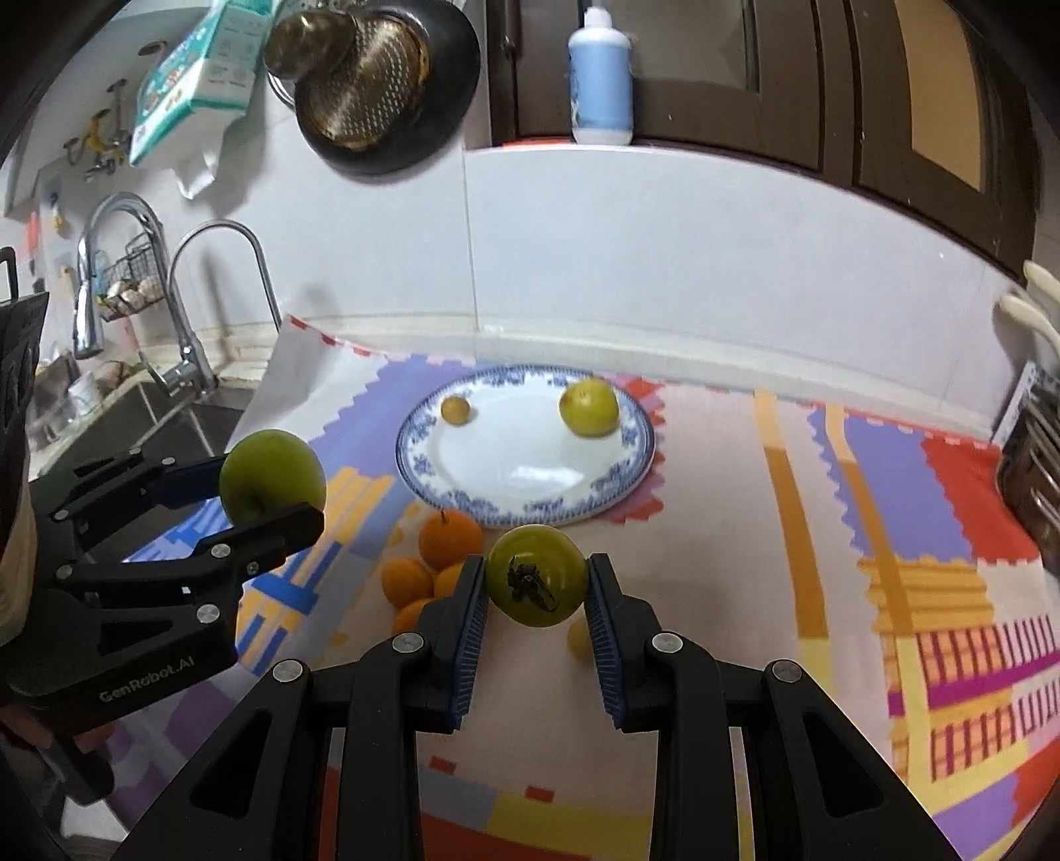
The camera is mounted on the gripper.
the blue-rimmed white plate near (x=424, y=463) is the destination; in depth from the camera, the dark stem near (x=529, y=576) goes farther
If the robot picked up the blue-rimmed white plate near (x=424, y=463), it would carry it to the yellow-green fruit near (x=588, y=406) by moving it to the right in the frame.
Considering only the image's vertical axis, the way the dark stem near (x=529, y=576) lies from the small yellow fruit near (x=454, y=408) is down.
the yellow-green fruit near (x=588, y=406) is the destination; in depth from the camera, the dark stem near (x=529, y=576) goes farther
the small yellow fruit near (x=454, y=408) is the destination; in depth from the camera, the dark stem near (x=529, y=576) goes farther
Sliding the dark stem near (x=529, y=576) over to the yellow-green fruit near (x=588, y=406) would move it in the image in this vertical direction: up.
